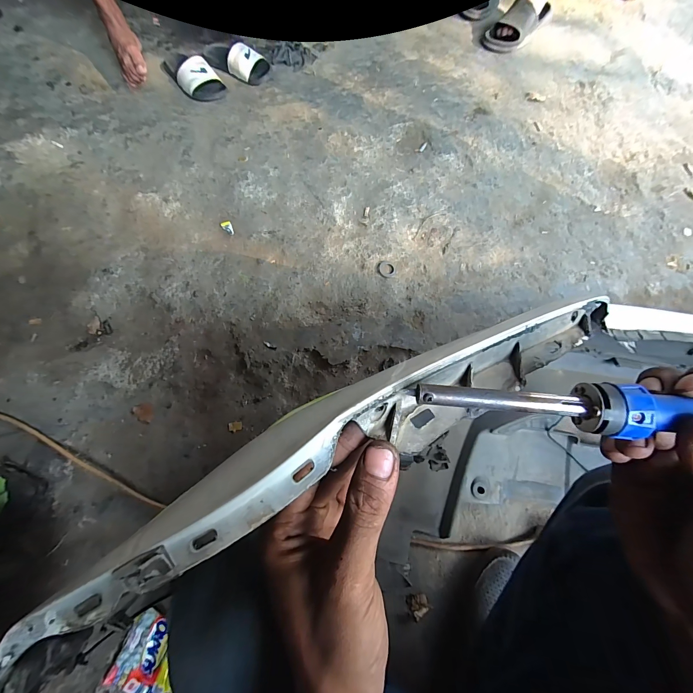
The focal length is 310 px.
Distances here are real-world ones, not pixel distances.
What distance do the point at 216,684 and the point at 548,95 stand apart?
4.820ft

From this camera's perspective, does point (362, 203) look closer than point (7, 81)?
Yes

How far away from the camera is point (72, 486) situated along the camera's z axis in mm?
595

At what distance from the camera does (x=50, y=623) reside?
13.7cm

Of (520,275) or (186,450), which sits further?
(520,275)

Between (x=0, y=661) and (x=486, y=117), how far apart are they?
129.7 cm

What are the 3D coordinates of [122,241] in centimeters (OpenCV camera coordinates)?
(-56.9, -26.8, 79.3)

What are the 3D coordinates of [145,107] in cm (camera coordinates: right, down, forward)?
(-58.9, -70.0, 91.6)

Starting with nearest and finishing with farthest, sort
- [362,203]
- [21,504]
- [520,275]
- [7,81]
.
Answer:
[21,504] → [520,275] → [362,203] → [7,81]

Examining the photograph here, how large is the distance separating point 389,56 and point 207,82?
0.588 metres

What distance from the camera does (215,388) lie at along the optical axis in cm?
66.3

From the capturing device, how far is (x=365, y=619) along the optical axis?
0.145m

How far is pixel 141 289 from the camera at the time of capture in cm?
74.5

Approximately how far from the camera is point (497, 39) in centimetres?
103.2

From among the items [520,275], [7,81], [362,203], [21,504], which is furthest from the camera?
[7,81]

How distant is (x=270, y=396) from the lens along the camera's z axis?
0.671 m

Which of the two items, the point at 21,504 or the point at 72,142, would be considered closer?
the point at 21,504

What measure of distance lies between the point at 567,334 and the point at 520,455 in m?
0.455

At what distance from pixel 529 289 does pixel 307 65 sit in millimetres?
973

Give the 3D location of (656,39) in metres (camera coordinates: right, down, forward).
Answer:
(1.120, -1.111, 1.130)

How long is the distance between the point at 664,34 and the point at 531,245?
1175 millimetres

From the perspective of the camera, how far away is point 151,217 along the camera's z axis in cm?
82.1

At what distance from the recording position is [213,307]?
0.721 meters
